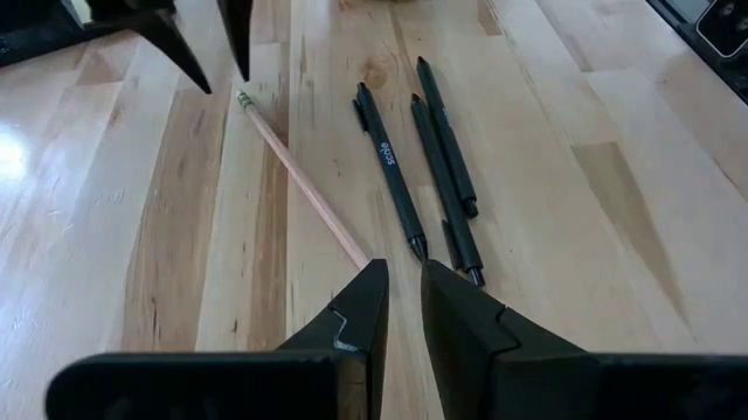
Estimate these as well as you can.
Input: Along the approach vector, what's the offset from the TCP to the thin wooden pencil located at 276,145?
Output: 15.0 centimeters
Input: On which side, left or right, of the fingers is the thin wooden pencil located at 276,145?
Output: Left
